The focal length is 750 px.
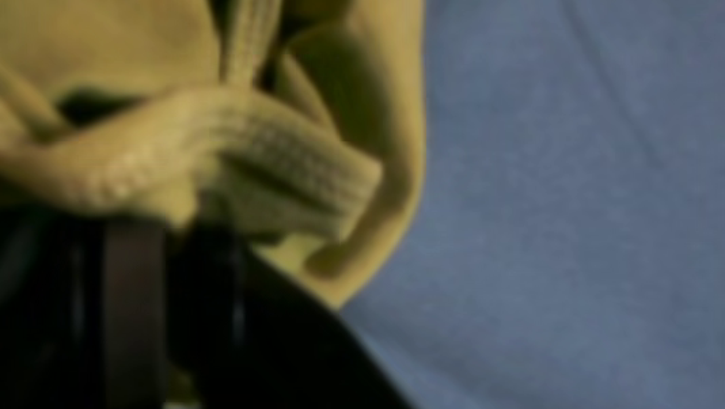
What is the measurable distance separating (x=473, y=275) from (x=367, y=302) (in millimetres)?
33

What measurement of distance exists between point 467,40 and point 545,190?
0.05m

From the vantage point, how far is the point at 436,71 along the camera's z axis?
9.25 inches

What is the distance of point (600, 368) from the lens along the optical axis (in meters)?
0.23

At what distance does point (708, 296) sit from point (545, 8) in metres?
0.10

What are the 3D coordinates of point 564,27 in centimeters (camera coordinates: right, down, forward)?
(5.7, -5.2, 25.5)

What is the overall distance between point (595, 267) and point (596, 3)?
8.3 centimetres

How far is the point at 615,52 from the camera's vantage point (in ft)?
0.85

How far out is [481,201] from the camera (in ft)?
0.75

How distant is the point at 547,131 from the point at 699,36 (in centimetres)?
6.4

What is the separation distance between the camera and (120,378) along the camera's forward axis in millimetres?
88

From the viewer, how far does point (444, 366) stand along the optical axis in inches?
8.39

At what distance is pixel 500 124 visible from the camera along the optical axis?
238 mm

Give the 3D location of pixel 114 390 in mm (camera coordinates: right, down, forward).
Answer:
(-31, 23, 88)

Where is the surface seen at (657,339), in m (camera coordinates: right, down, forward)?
(0.082, 0.040, 0.240)

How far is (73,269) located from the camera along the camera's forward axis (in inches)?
3.45

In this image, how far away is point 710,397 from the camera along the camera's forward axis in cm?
24.2
